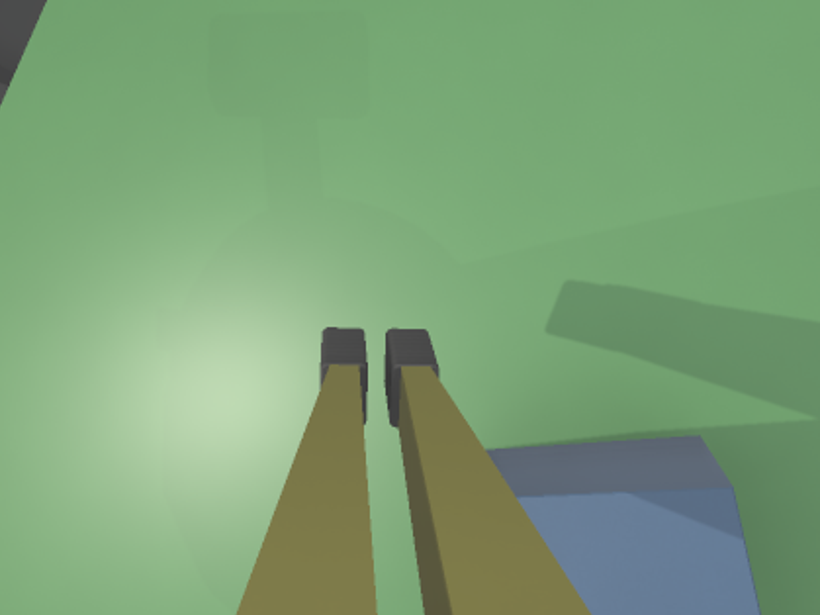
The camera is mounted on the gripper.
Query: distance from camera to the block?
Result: The depth is 5.4 inches.
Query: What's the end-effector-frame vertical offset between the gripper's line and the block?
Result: Just 1.0 inches down.
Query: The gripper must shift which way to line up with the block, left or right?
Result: Confirmed: right.
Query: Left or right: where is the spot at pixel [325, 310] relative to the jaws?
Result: Left, as far as I can tell.
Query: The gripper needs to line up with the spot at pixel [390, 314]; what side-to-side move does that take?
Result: For the spot at pixel [390, 314]: 0.3 inches to the right.
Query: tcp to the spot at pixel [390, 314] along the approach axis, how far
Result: Roughly 2.4 inches.
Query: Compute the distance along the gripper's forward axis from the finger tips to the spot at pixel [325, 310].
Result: 2.7 inches or so.
